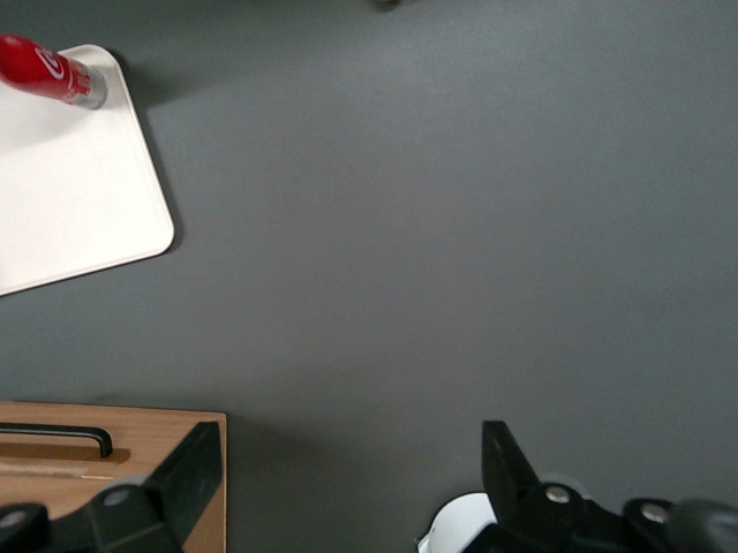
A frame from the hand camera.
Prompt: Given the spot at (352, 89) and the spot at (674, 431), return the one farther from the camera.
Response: The spot at (674, 431).

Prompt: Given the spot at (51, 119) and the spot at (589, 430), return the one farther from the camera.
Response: The spot at (589, 430).

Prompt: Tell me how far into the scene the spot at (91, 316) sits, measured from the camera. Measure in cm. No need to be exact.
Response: 60 centimetres.

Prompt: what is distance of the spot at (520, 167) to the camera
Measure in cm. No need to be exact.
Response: 58 centimetres.

